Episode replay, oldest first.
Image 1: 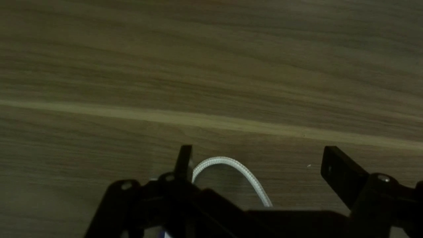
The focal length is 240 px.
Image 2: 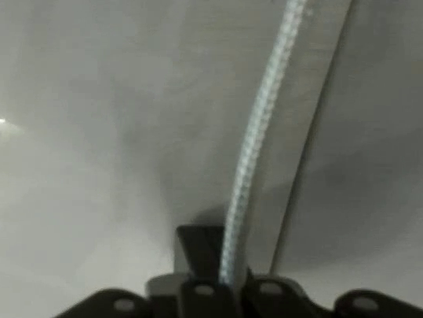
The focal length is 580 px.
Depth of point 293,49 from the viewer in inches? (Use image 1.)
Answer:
7.8
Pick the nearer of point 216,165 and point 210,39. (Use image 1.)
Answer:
point 210,39
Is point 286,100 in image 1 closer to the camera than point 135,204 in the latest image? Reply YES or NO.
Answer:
NO.
